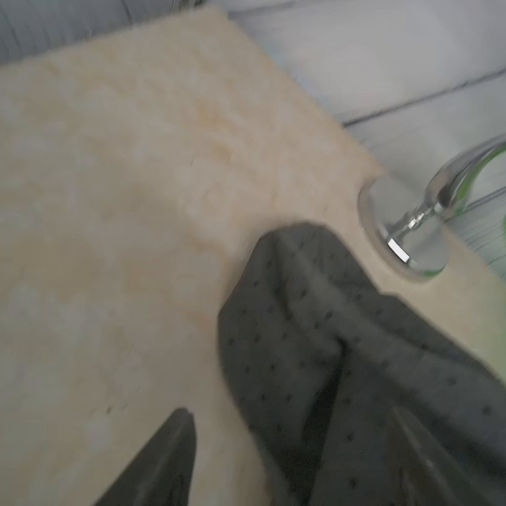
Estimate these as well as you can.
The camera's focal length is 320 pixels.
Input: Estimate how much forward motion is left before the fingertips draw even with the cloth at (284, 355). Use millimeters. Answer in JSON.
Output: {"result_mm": 107}
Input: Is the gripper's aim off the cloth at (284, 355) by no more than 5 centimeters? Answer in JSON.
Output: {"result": false}
